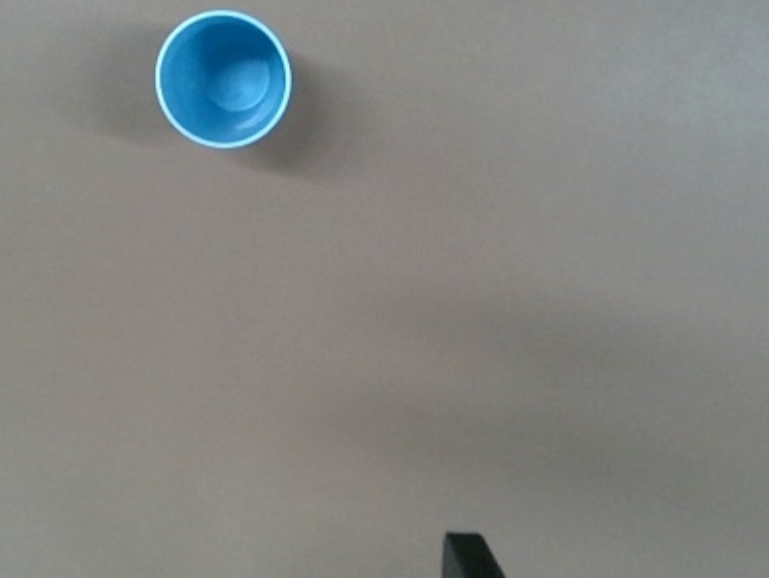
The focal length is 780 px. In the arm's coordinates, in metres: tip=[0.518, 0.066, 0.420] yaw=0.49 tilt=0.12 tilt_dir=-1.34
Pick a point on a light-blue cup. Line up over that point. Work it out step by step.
Light-blue cup: at (222, 73)
Going straight down, the gripper lands at: (272, 215)
Gap right in the image ≈ -0.034 m
Gap up in the image ≈ 0.103 m
Image right, in the arm's axes = (cos(yaw), sin(yaw)) = (cos(0.49), sin(0.49)) = (0.882, 0.471)
Image up, in the arm's axes = (-sin(yaw), cos(yaw)) = (-0.471, 0.882)
Move = gap right × image right + gap up × image up = -0.034 × (0.882, 0.471) + 0.103 × (-0.471, 0.882) = (-0.079, 0.075) m
Goal = tip + move = (0.518, 0.066) + (-0.079, 0.075) = (0.439, 0.141) m
Length of the move = √((-0.079)² + 0.075²) = 0.109 m
Lined up before the move (within 0.02 m)? 0.109 ≥ 0.02, so no
